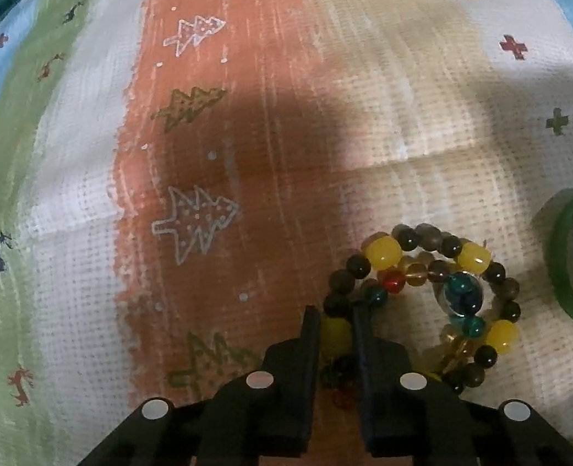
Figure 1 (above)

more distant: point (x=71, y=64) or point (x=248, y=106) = Point (x=71, y=64).
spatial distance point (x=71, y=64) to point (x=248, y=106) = 17.0cm.
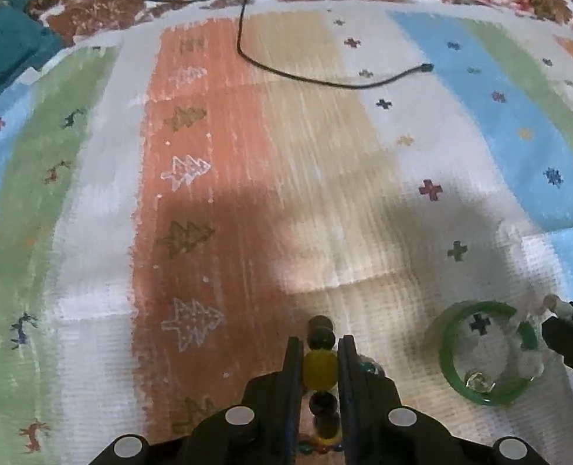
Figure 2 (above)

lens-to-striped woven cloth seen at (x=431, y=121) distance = 31.2cm.
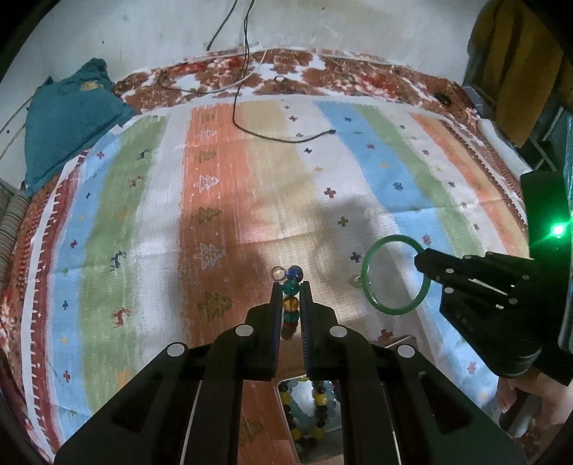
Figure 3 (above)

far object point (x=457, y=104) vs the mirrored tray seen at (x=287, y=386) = Point (x=457, y=104).
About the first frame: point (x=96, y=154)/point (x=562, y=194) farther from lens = Point (x=96, y=154).
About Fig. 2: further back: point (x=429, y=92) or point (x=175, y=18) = Point (x=175, y=18).
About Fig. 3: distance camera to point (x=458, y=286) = 12.0cm.
